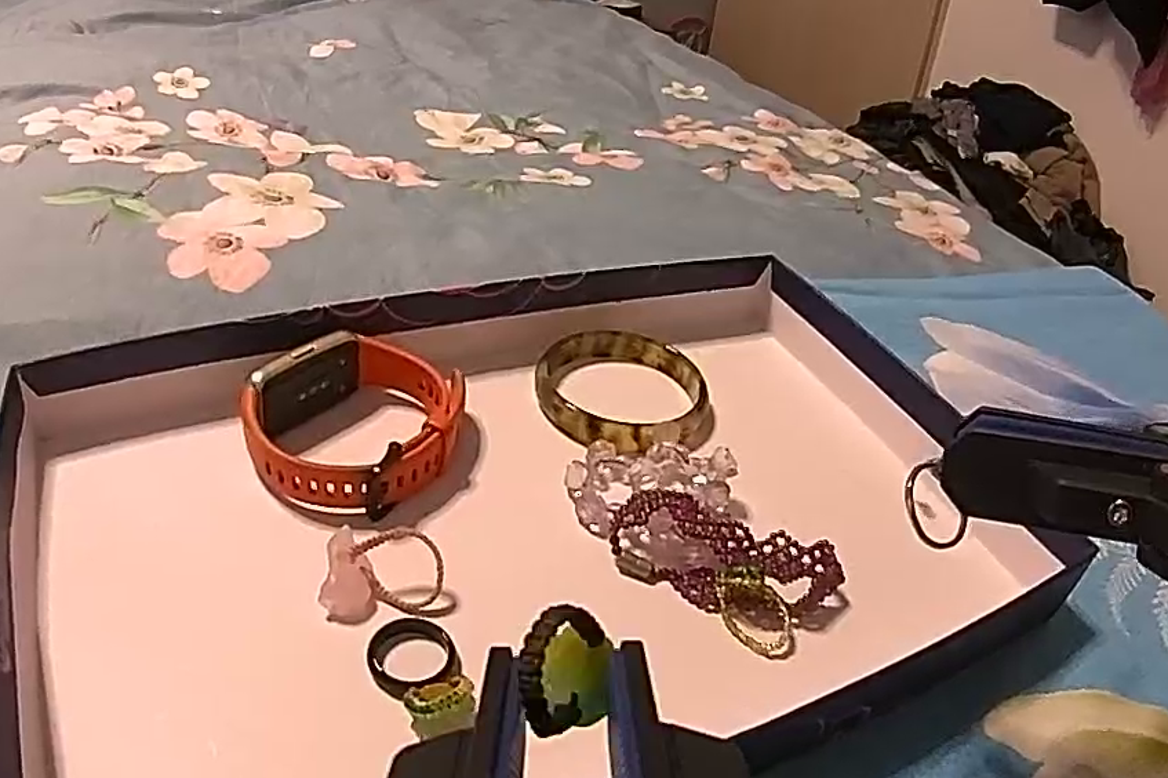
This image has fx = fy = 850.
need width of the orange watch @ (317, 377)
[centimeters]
6.7 cm

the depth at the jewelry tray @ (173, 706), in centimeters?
18.6 cm

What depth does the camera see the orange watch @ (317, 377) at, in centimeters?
26.5 cm

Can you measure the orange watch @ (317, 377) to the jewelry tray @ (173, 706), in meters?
0.119 m

